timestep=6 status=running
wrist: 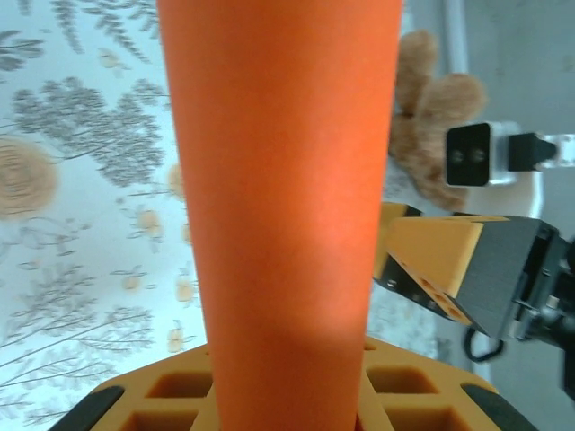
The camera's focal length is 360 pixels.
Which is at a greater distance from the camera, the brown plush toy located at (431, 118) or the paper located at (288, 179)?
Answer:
the brown plush toy
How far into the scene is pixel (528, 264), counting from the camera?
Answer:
170 millimeters
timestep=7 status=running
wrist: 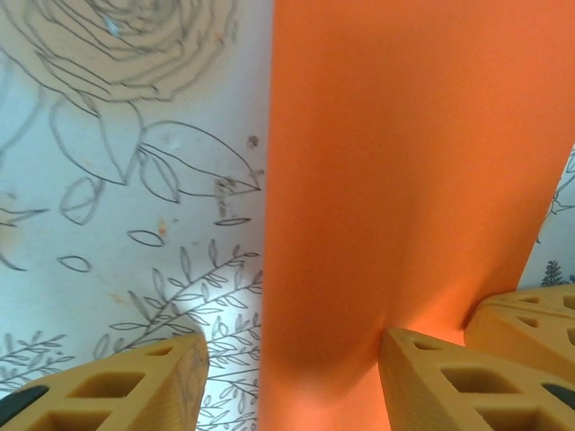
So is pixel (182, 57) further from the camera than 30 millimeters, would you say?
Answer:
yep
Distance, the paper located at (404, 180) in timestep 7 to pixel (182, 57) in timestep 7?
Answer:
55 millimeters
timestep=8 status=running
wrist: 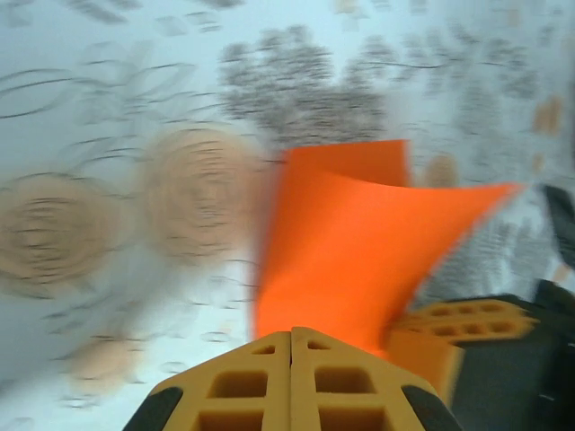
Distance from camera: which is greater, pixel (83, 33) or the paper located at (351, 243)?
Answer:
the paper located at (351, 243)
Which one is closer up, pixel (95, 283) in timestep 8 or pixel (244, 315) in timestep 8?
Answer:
pixel (95, 283) in timestep 8
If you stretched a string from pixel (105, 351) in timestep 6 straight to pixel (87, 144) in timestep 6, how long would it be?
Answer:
125 millimeters
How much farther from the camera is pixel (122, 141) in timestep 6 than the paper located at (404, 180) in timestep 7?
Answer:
141 millimeters
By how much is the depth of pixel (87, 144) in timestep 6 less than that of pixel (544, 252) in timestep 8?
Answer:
158 millimeters
